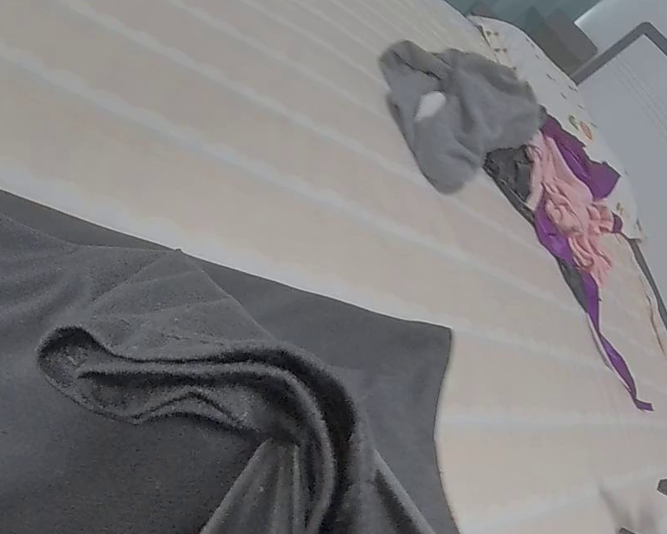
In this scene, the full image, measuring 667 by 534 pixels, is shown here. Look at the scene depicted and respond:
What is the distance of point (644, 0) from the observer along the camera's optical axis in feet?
3.87

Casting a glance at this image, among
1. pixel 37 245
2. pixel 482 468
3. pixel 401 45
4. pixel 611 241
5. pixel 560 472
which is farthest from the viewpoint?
pixel 611 241

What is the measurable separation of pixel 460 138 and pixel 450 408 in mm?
270

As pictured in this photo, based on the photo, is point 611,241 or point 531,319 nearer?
point 531,319

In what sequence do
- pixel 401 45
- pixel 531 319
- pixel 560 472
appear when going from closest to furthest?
pixel 560 472, pixel 531 319, pixel 401 45

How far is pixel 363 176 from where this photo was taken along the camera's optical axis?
1.204ft

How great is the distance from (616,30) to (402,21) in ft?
3.77

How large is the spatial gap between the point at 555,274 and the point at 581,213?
102 mm

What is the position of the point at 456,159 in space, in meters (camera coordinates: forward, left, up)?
(0.425, -0.128, 0.109)

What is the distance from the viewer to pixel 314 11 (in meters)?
0.48

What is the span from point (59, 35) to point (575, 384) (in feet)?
1.93

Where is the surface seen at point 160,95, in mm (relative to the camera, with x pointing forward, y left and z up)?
(260, 116, 114)

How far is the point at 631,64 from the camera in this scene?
1144 mm

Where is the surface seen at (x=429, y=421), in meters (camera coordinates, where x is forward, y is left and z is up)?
(0.273, -0.063, -0.101)

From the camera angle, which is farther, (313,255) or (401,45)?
(401,45)

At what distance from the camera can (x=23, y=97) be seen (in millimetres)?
193

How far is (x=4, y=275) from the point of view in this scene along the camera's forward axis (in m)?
0.14

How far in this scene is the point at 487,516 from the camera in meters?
0.28

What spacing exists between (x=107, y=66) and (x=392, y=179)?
0.26 metres

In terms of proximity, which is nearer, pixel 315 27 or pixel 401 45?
pixel 315 27

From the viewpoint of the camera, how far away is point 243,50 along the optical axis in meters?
0.34

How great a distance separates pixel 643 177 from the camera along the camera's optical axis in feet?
3.41

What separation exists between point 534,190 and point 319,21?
0.38m
